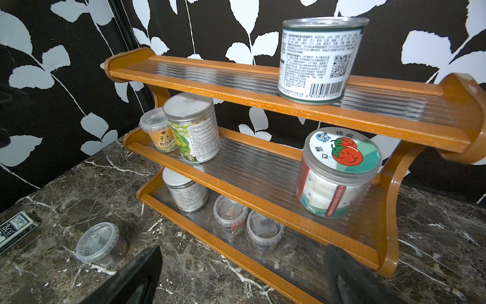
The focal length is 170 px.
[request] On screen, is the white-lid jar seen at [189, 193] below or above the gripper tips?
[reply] Above
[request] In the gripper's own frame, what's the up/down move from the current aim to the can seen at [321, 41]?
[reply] 10.4cm up
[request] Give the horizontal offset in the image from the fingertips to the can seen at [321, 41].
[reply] 6.6cm right
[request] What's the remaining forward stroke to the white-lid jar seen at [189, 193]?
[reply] 23.5cm
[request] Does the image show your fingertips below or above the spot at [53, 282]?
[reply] Above
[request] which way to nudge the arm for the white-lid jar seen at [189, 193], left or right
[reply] Left
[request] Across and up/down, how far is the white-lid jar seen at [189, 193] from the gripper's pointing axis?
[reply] 11.3cm left, 14.6cm down
